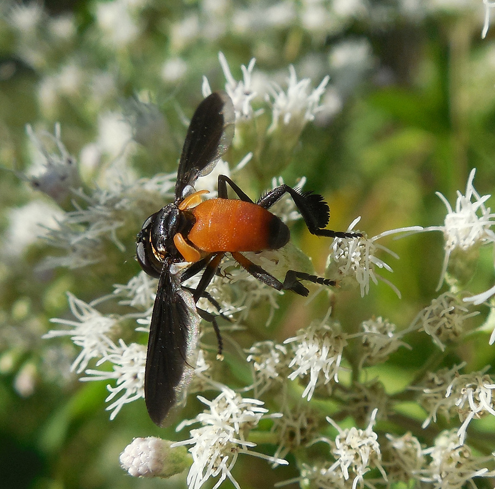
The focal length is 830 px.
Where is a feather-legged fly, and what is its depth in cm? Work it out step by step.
Position in the image: (208, 247)
Endpoints: (151, 418), (231, 101)
Apparent size = √((231 - 151)² + (418 - 101)²) = 327 px
Real size ≈ 1.6 cm
Distance = focal length × real size / apparent size = 830 × 1.6 / 327 = 4.1 cm
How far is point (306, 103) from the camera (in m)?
0.051
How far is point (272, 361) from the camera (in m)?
0.043
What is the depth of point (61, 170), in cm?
5.3
